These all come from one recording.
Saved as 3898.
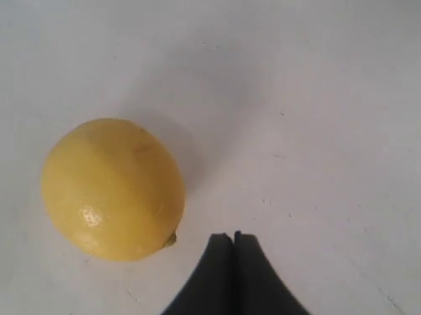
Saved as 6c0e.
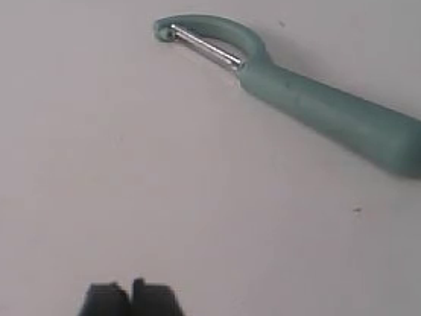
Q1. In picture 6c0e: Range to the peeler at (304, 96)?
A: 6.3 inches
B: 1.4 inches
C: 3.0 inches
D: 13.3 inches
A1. D

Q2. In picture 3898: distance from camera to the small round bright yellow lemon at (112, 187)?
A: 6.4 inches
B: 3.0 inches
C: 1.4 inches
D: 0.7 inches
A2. A

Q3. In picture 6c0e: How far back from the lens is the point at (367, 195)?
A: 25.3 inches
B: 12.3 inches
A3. B

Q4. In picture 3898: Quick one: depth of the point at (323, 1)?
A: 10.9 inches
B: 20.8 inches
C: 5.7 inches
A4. A

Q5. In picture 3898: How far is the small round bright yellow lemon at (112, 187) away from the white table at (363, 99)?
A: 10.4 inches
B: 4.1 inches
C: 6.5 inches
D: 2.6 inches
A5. C

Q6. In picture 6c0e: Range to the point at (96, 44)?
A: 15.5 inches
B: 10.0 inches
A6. A

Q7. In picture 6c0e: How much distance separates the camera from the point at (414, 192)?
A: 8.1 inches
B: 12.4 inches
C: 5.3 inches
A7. B

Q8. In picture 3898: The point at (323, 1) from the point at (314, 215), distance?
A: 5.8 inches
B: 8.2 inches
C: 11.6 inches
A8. A

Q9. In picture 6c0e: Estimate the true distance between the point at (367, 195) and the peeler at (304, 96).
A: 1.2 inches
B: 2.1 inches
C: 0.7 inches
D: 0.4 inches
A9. B

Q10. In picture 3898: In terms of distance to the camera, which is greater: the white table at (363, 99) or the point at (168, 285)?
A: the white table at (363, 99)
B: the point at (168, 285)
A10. A

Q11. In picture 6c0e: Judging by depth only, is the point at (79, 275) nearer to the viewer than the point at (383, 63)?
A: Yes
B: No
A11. A

